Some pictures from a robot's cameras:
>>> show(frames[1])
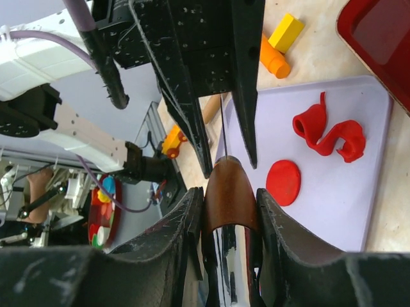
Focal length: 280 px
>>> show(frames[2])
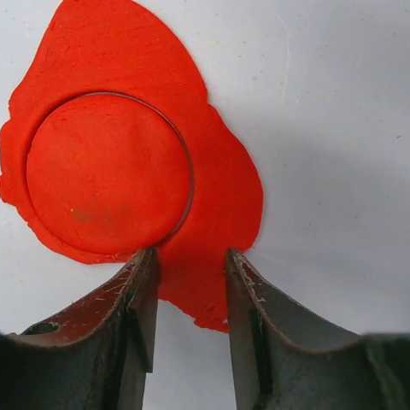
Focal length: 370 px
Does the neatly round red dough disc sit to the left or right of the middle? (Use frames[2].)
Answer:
Left
